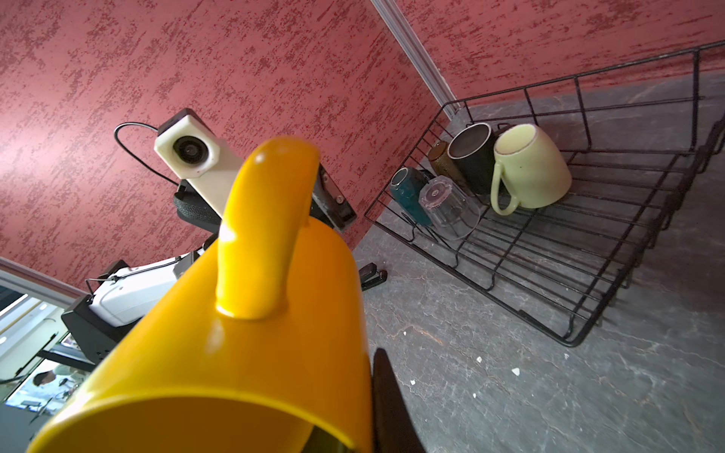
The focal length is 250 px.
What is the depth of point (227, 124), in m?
0.635
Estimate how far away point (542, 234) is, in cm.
40.0
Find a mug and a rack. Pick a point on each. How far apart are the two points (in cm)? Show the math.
Mug: at (532, 170), depth ≈ 36.3 cm
Rack: at (635, 125), depth ≈ 38.8 cm
Gap in the image plane ≈ 19.0 cm
Depth gap = 38.8 - 36.3 = 2.5 cm
Total distance = √(gap in the image plane² + depth gap²) = √(19.0² + 2.5²) = 19.2 cm
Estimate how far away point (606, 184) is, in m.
0.372
